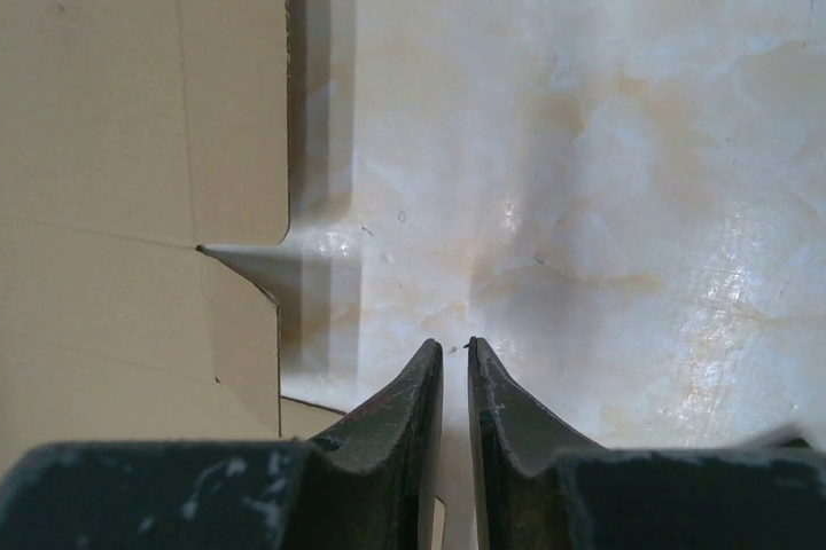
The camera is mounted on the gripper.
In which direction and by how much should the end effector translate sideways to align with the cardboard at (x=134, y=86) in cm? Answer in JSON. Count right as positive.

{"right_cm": -12}

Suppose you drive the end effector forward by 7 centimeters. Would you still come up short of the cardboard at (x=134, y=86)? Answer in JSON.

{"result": true}

